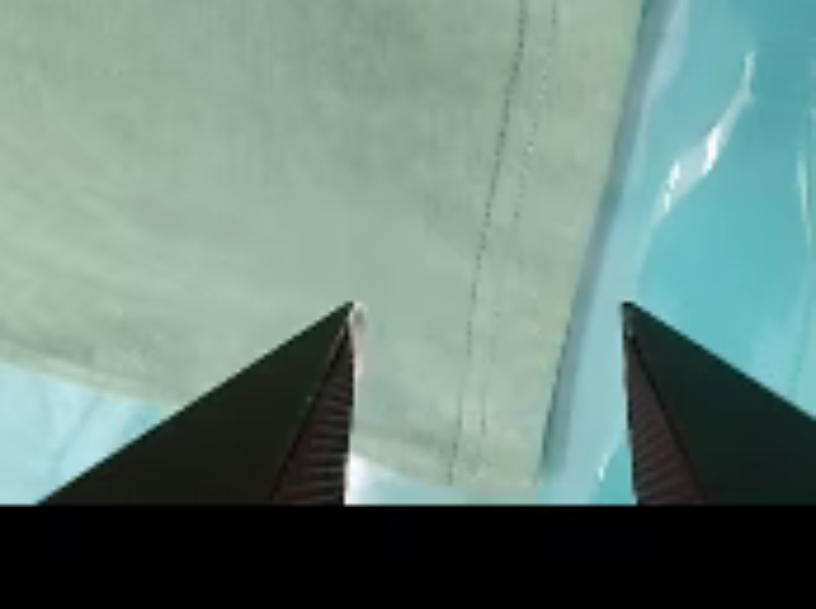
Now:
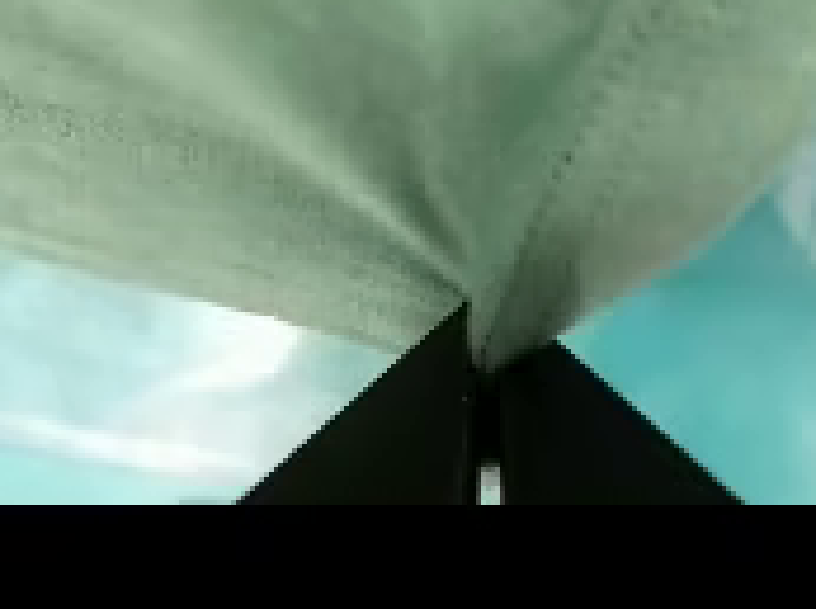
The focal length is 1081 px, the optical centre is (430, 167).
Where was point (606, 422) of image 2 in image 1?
on the gripper
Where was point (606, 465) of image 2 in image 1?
on the gripper
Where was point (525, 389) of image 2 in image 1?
on the gripper
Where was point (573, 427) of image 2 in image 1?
on the gripper
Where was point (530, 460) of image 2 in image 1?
on the gripper
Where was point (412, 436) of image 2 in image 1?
on the gripper
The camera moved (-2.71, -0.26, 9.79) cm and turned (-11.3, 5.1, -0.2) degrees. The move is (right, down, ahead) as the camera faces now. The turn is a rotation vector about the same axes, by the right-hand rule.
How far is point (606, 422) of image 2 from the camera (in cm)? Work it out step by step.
In image 1: it moves with the camera, so can't triangulate
Depth by eye ≈ 12.3 cm
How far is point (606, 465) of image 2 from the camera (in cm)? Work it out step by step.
In image 1: it moves with the camera, so can't triangulate
Depth by eye ≈ 11.3 cm
